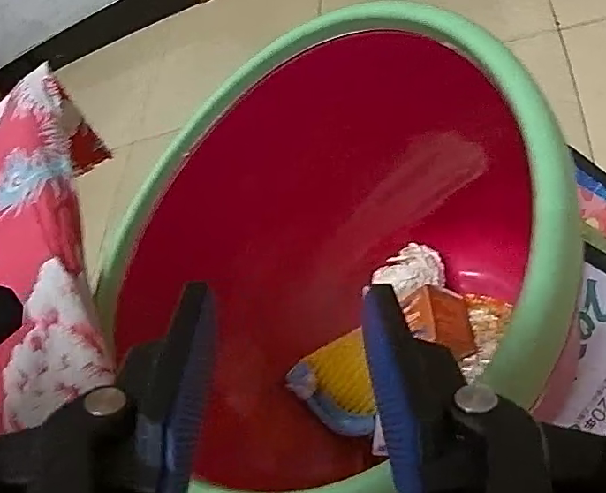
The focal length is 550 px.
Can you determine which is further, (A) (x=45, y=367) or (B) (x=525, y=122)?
(A) (x=45, y=367)

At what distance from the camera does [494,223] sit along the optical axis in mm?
387

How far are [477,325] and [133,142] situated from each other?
1095 mm

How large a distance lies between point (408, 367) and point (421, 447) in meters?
0.018

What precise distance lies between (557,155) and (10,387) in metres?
0.265

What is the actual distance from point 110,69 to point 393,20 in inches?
59.33

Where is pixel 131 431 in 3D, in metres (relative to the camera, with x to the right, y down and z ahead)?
(-0.027, 0.030, 0.081)

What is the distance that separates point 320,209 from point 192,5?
1.304m

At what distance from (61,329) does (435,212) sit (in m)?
0.278

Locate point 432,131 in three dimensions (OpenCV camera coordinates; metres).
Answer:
(0.077, -0.067, 0.312)

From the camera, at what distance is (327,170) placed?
357 mm

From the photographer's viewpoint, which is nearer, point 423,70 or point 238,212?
point 423,70

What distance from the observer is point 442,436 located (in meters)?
0.081

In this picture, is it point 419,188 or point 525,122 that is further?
point 419,188

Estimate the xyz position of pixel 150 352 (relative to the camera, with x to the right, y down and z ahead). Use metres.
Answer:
(-0.028, 0.021, 0.098)

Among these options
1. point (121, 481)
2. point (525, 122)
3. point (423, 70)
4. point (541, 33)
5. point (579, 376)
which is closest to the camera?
point (121, 481)

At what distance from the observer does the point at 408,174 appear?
14.30 inches

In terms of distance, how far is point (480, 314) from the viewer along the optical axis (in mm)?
402

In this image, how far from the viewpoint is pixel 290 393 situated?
38.5cm

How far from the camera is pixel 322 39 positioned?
27.5 cm

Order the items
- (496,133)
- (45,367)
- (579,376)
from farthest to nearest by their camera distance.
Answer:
1. (579,376)
2. (496,133)
3. (45,367)

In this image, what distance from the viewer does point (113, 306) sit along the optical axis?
28.6cm

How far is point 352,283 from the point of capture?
448mm
